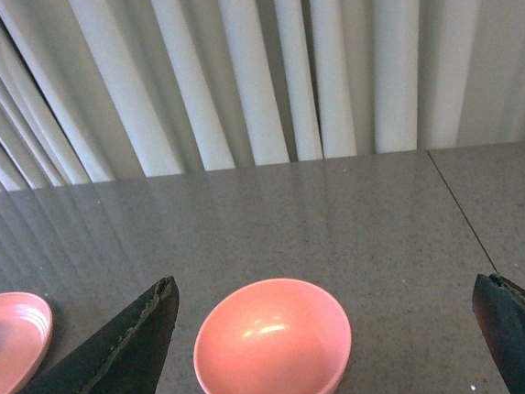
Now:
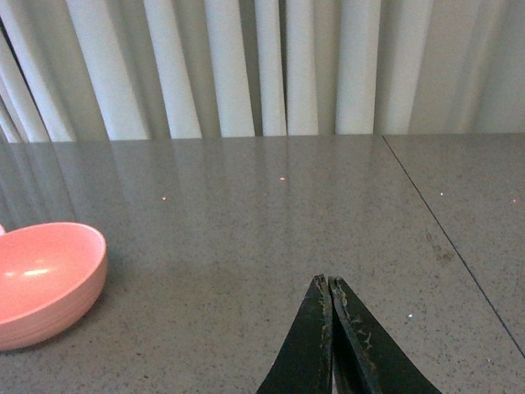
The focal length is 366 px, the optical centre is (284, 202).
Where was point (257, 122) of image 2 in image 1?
[291, 146]
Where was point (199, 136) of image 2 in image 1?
[232, 166]
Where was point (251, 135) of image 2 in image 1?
[286, 161]
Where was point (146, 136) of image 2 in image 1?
[180, 171]
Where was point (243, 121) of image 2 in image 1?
[276, 146]
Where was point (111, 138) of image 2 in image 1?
[147, 176]
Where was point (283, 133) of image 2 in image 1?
[319, 156]
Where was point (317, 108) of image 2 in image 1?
[353, 126]
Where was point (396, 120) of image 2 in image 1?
[442, 132]
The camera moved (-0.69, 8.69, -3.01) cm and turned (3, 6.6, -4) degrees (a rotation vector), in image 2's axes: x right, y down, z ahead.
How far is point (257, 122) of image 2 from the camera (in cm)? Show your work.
Match in image 1: (291, 146)
Lens distortion: small
With the camera's turn undone = (291, 146) rotated by (-3, -6.6, 4) degrees = (252, 164)
Parallax in y = 164 − 122 = 42 px
Pixels from centre = 164 − 202 = -38 px
Depth = (focal length × move down − pixels from centre × move ahead) ÷ parallax = (366 × 8.69 − (-38) × (-3.01)) ÷ 42 = (3180.54 − 114.38) ÷ 42 = 3066.16 ÷ 42 = 73.0 cm
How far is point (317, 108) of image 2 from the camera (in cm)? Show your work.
Match in image 1: (353, 126)
Lens distortion: small
With the camera's turn undone = (353, 126) rotated by (-3, -6.6, 4) degrees = (314, 150)
Parallax in y = 150 − 108 = 42 px
Pixels from centre = 150 − 202 = -52 px
Depth = (focal length × move down − pixels from centre × move ahead) ÷ parallax = (366 × 8.69 − (-52) × (-3.01)) ÷ 42 = (3180.54 − 156.52) ÷ 42 = 3024.02 ÷ 42 = 72.0 cm
